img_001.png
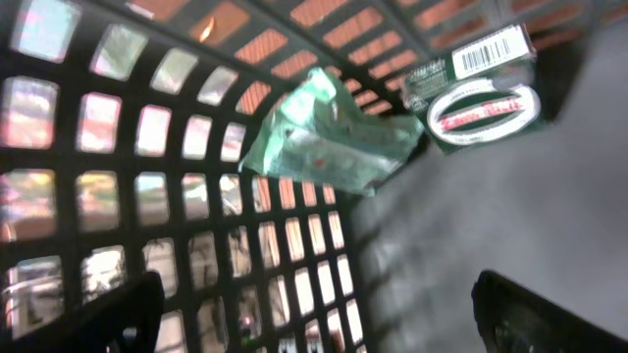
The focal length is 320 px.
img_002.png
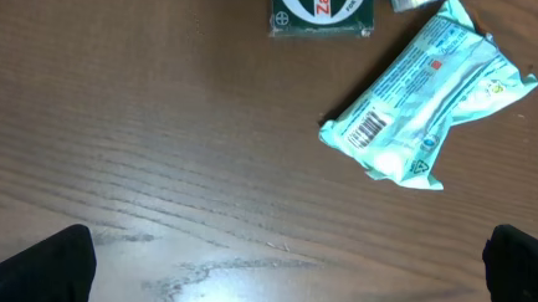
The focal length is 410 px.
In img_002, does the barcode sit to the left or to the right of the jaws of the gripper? right
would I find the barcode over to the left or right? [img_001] right
